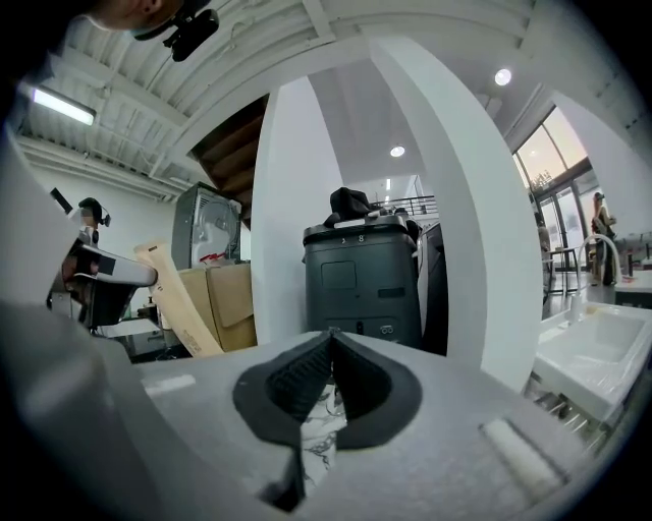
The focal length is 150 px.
[INFO] pixel (x=337, y=173) depth (from camera): 2.83 m
[INFO] pixel (x=307, y=275) distance from lens: 0.78 m
[INFO] range to pixel (x=429, y=140): 0.42 m
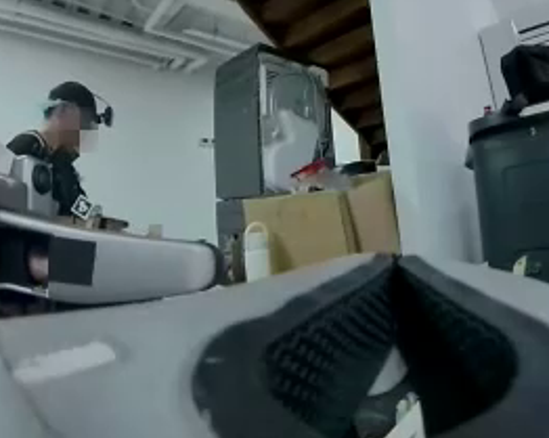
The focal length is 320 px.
[INFO] pixel (x=179, y=151) depth (from camera): 3.32 m
[INFO] pixel (x=183, y=15) distance from lens: 2.54 m
[INFO] range to pixel (x=206, y=15): 2.56 m
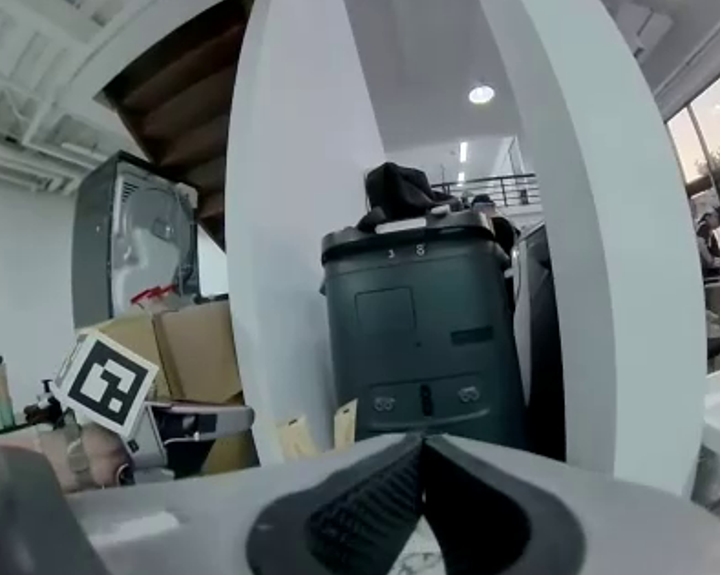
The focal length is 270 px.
[INFO] pixel (x=565, y=221) depth (from camera): 0.44 m
[INFO] pixel (x=229, y=333) distance from lens: 0.78 m
[INFO] range to pixel (x=242, y=369): 0.77 m
